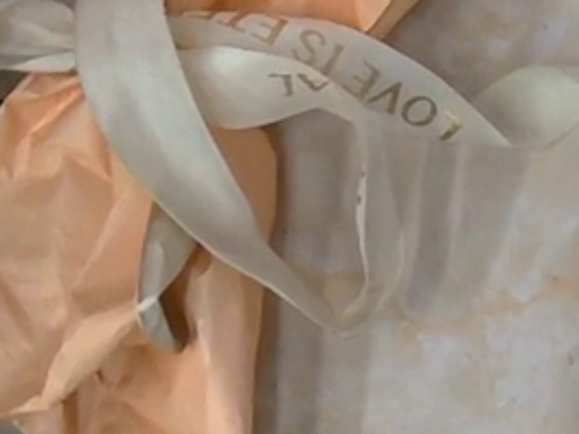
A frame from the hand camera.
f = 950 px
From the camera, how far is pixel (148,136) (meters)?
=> Looks like 0.247 m.
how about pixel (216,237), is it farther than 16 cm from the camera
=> yes
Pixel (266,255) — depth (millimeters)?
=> Depth: 249 mm.
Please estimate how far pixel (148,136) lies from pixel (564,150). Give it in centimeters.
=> I get 11.0 cm.
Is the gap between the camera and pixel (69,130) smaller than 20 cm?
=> no
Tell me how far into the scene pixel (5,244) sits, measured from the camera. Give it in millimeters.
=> Close to 297 mm.
